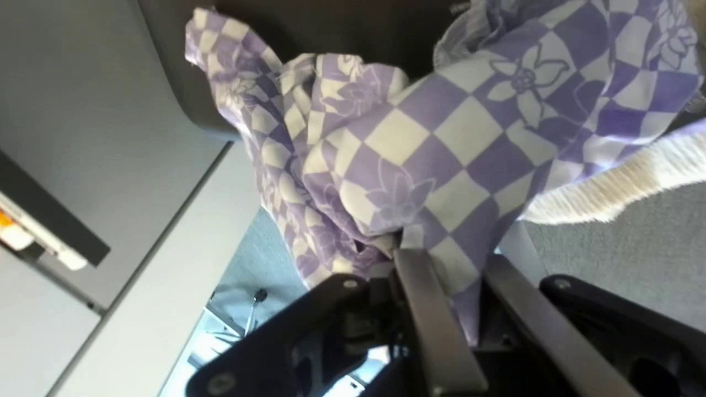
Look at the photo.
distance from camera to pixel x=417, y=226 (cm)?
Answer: 12.7cm
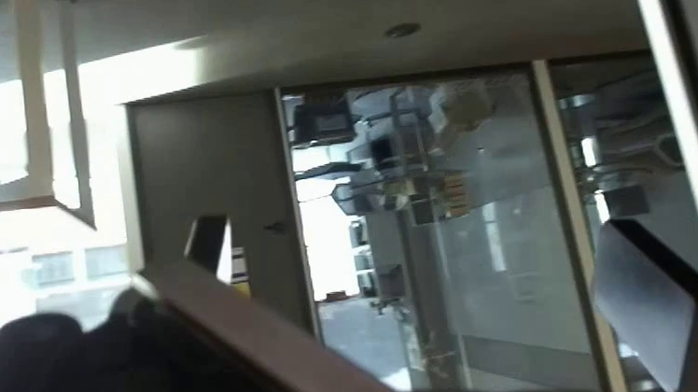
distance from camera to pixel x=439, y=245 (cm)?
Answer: 559.0cm
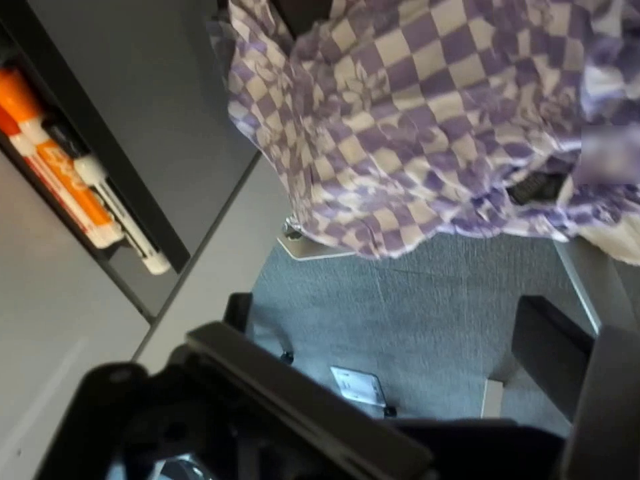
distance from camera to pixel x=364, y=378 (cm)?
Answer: 259.0cm
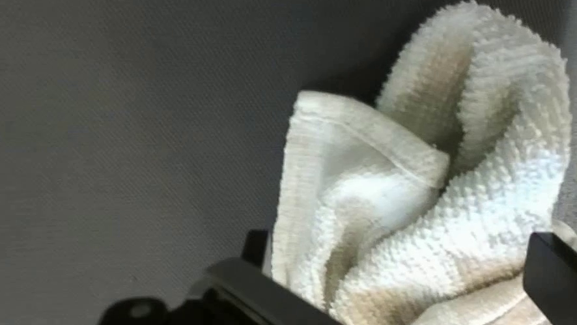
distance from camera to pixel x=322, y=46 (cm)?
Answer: 20.4cm
